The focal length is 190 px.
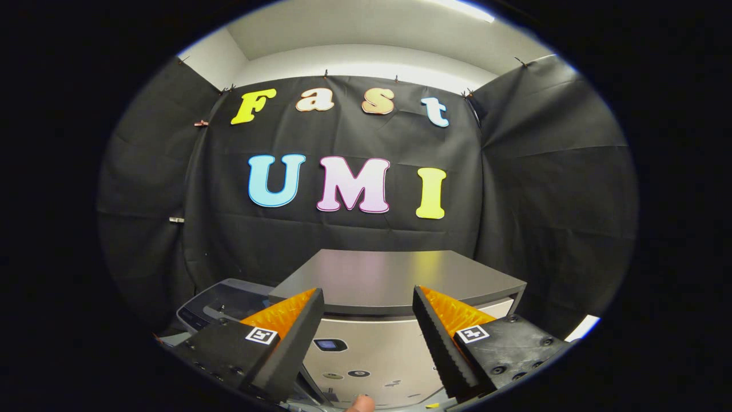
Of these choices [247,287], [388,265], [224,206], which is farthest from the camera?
[224,206]

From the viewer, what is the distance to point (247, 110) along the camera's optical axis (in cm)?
84.9

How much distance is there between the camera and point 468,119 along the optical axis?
3.220ft

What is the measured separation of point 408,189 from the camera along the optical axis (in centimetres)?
95.9

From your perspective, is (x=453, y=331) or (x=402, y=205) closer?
(x=453, y=331)

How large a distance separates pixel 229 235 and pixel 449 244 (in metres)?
1.238

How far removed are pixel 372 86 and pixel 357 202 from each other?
0.894 m

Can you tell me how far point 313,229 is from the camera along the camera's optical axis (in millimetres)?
904

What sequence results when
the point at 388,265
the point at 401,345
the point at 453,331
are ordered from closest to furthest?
1. the point at 453,331
2. the point at 401,345
3. the point at 388,265

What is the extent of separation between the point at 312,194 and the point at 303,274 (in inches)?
26.55

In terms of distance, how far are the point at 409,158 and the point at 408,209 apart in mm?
319

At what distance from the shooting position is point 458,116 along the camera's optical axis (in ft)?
3.259

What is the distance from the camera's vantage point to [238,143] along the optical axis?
2.773 feet

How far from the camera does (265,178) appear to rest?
87.1 cm

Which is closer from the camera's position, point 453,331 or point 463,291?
point 453,331

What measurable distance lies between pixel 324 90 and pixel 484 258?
5.030 feet

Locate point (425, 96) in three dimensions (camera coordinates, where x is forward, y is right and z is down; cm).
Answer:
(98.7, 36.6, -89.9)

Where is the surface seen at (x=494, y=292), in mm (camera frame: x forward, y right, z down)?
(212, 185, 135)

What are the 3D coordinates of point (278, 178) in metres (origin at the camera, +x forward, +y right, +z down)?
(0.885, -0.481, -0.210)

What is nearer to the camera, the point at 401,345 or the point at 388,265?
the point at 401,345

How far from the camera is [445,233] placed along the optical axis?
0.967 m

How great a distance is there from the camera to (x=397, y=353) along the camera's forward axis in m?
0.214

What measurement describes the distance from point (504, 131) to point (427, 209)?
2.311ft
